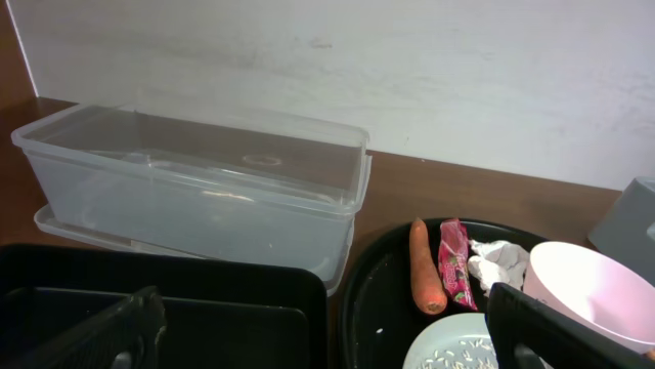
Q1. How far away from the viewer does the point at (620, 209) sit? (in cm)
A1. 43.0

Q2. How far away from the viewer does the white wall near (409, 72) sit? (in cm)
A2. 56.2

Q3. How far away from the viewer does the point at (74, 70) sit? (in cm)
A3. 59.5

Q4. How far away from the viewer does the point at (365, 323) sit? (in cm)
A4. 29.4

